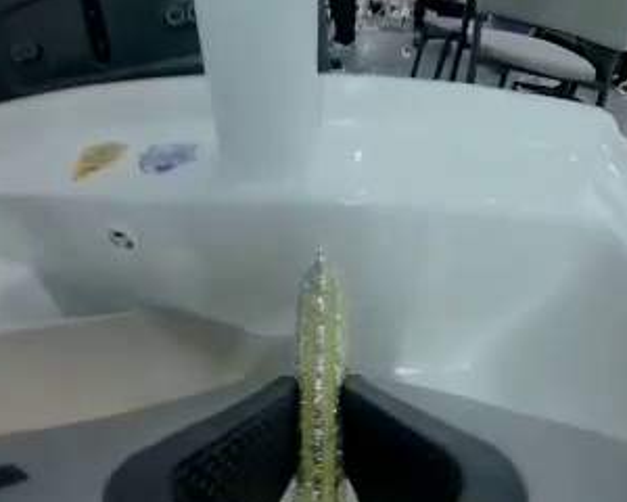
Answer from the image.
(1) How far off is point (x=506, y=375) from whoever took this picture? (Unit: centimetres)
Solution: 18.3 cm
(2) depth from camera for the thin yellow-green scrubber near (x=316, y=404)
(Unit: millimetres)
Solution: 99 mm
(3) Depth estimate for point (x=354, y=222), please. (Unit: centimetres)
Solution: 15.2 cm
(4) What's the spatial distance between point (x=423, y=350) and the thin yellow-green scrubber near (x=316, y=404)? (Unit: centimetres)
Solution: 13.7 cm
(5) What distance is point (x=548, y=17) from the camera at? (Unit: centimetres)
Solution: 53.7 cm
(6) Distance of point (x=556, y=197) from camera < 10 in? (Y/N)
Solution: Y
